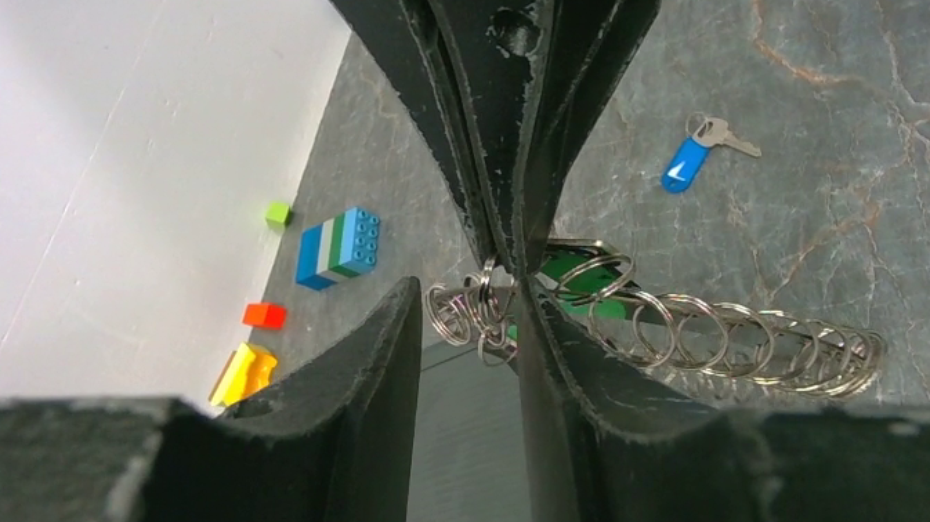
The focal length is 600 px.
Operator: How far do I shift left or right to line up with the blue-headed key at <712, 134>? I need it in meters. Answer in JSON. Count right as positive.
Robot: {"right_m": 0.177}
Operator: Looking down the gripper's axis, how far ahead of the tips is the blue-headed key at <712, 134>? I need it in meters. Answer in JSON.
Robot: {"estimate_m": 0.239}
